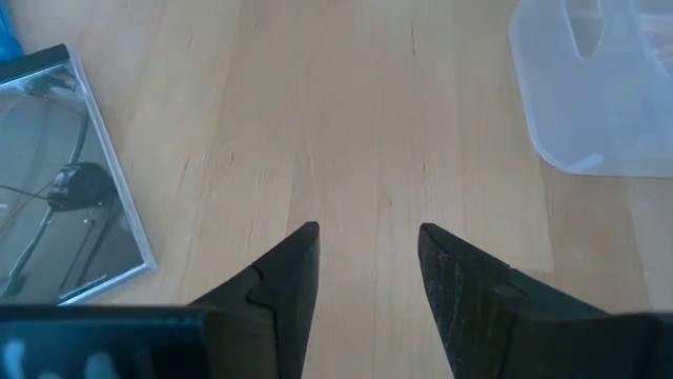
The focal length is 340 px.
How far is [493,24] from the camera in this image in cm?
22.6

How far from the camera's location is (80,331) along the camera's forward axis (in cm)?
3.4

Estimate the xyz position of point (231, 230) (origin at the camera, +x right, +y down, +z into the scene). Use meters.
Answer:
(-0.052, 0.020, 0.169)

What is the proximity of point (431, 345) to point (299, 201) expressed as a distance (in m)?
0.094

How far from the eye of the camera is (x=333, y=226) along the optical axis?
17.3 centimetres

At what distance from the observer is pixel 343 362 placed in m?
0.152

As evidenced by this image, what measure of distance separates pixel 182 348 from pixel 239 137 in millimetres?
163

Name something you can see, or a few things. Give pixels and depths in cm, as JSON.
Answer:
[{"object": "case", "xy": [58, 200], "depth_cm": 16.5}]

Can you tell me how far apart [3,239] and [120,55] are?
0.377 ft

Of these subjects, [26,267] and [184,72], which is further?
[184,72]

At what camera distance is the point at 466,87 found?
20.8cm

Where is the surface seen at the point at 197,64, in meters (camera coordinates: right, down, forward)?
(-0.083, -0.074, 0.201)

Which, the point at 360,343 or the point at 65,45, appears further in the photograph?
the point at 65,45

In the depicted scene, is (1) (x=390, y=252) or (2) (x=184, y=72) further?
(2) (x=184, y=72)

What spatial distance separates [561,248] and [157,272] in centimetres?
20.4

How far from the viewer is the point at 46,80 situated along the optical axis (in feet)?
0.604

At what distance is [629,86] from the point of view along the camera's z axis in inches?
5.33

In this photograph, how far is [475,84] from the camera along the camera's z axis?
209mm
